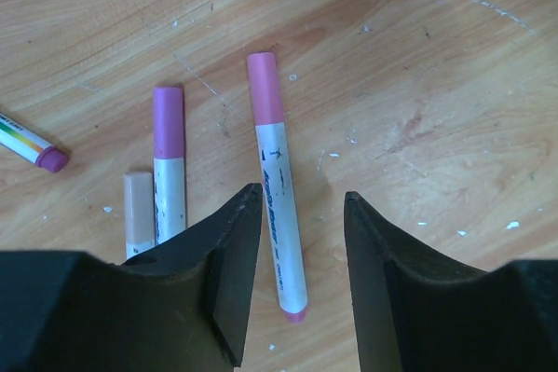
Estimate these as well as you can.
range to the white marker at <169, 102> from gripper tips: 6.9 cm.
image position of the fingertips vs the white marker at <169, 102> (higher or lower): Lower.
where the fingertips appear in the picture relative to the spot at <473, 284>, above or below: Above.
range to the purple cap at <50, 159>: 15.3 cm.
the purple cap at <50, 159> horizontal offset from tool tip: 10.7 cm left.
